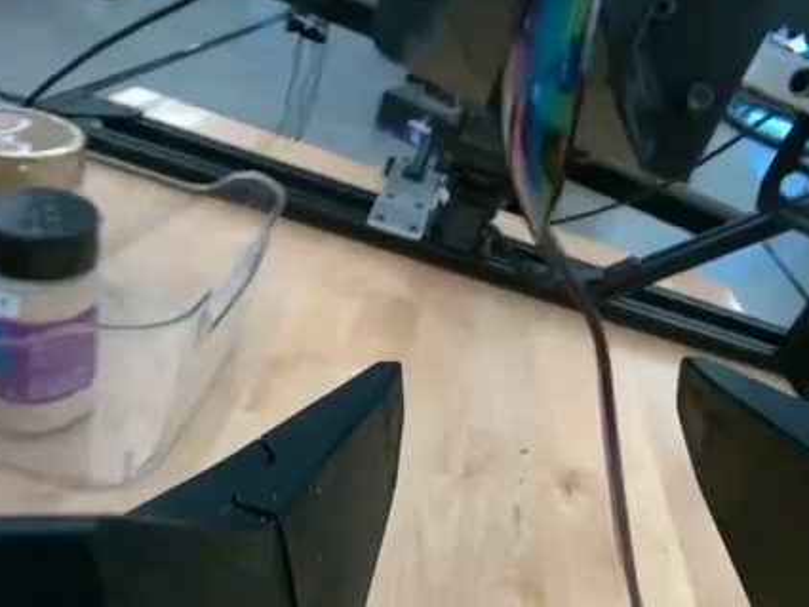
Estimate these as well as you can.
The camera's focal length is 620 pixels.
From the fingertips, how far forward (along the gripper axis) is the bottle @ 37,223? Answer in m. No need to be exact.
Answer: roughly 0.14 m
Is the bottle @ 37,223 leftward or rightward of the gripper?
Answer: left
